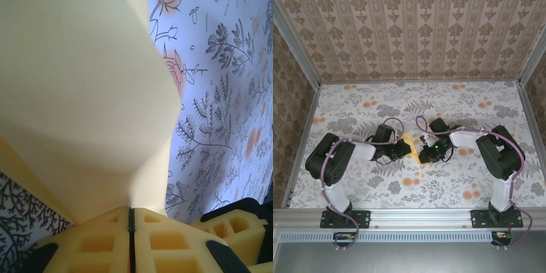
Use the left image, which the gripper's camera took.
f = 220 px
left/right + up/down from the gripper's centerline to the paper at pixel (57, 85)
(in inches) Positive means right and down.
(-0.8, -2.3)
